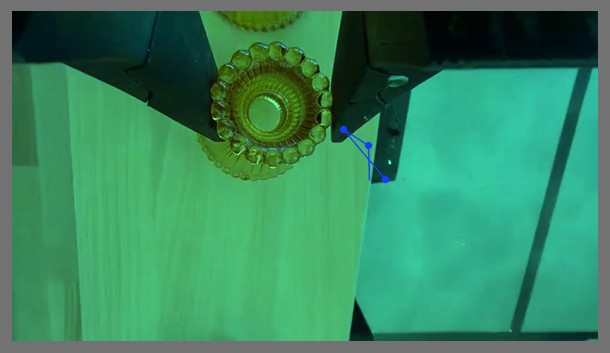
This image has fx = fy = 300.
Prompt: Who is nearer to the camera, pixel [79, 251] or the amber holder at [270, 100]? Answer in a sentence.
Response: I'd say the amber holder at [270, 100].

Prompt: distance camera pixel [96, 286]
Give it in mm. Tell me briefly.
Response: Depth: 221 millimetres.

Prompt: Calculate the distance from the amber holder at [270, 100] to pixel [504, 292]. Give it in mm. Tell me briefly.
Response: roughly 1831 millimetres

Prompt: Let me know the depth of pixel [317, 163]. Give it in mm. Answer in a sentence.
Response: It's 228 millimetres away.

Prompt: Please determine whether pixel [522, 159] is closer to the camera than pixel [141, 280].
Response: No

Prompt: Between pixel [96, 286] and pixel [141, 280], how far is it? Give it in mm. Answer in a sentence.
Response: I'd say 32 millimetres.

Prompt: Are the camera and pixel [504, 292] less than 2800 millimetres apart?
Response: Yes

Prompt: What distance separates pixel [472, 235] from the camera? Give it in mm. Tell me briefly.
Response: 1354 millimetres, roughly.

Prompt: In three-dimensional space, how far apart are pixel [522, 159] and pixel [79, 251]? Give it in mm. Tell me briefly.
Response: Roughly 1576 millimetres in a straight line.

